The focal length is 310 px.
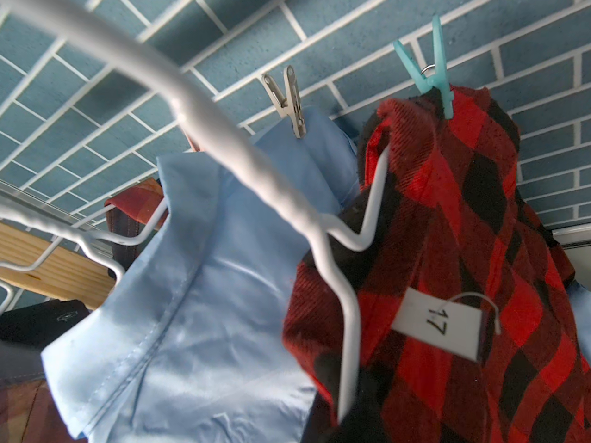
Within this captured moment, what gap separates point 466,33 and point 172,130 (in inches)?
13.76

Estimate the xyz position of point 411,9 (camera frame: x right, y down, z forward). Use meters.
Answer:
(0.099, -0.168, 0.247)

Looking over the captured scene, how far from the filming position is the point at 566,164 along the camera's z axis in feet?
1.125

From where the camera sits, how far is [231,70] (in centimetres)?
32.9

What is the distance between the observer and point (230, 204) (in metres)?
0.198

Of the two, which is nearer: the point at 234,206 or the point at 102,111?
the point at 234,206

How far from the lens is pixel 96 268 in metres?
0.321

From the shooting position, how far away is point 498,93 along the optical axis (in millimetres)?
289

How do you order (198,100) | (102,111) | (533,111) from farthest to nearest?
(102,111), (533,111), (198,100)

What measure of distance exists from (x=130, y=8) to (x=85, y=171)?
313mm

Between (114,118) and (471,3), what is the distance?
1.358 ft

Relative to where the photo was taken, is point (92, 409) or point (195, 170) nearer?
point (92, 409)

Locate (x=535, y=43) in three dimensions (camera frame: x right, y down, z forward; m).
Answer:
(0.214, -0.148, 0.246)

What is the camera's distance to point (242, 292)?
0.187m

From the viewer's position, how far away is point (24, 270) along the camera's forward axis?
27.2 cm

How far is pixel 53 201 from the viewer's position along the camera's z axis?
62.3 cm

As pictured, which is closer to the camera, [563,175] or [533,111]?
[533,111]

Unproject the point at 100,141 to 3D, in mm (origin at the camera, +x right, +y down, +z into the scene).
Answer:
(-263, -103, 463)

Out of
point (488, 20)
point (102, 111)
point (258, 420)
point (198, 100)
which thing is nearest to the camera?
point (198, 100)

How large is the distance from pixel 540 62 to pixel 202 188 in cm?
31.3

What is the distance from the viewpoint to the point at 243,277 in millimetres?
189

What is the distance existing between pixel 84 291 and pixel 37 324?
0.155 feet

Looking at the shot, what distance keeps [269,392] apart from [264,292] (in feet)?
0.174
